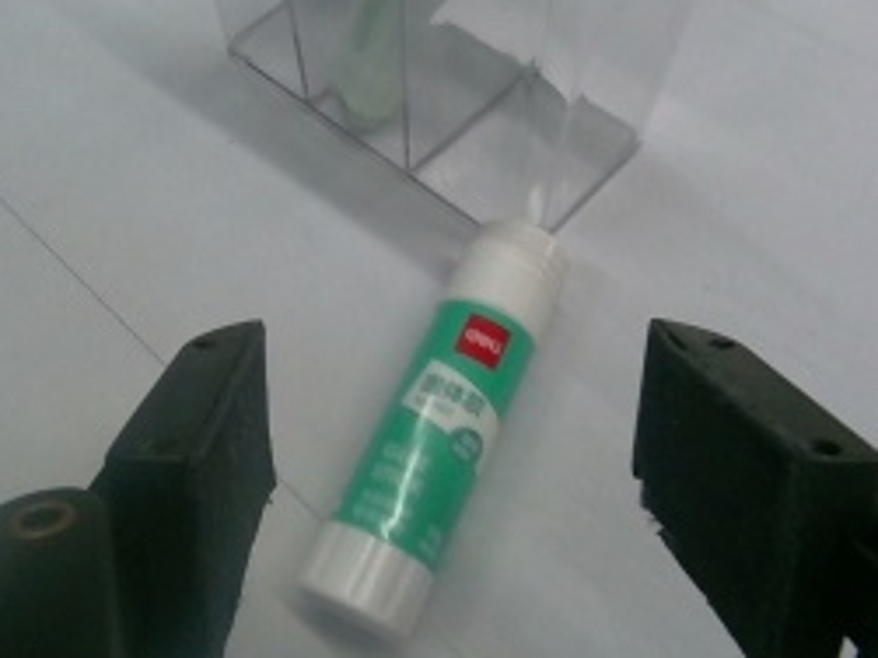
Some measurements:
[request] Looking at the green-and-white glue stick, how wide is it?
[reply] 0.9 inches
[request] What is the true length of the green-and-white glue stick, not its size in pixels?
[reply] 3.8 inches
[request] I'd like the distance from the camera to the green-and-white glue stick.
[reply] 6.2 inches
